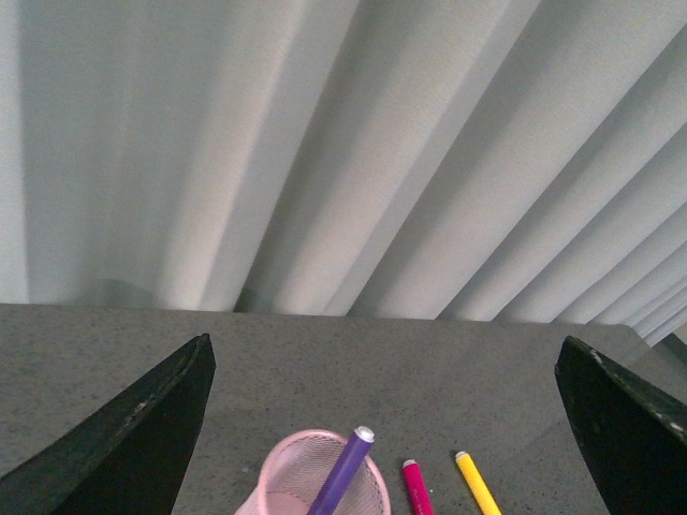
Query: Find the real distance, not the image one, between the point at (x=121, y=407) and the point at (x=74, y=367). Measure in cm.
Result: About 36 cm.
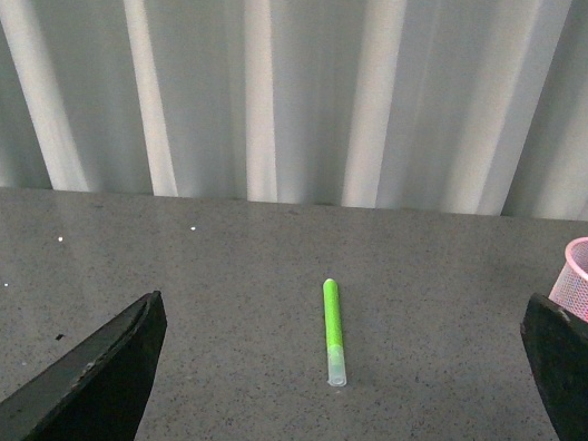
Query: Find the real distance, not the image one, between the point at (x=293, y=297) and the point at (x=172, y=195). Measure in cm.
Result: About 29 cm.
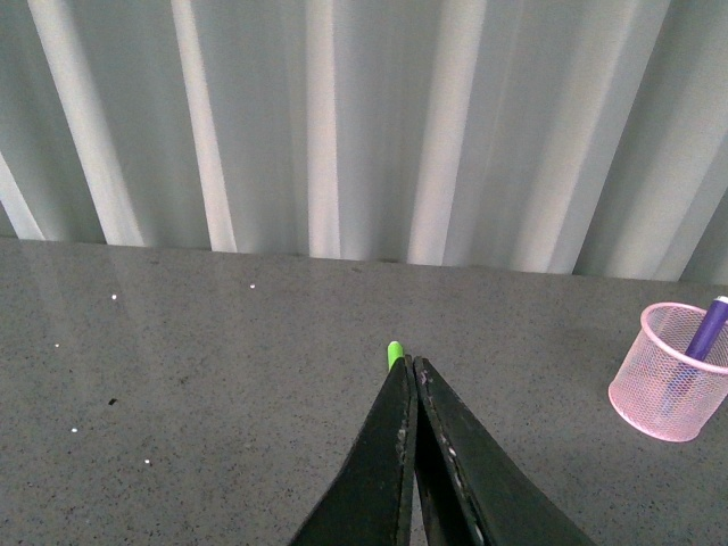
Query: Find the real distance, not the image one, between the point at (x=0, y=191) and the point at (x=158, y=230). Measure in cm.
Result: About 21 cm.
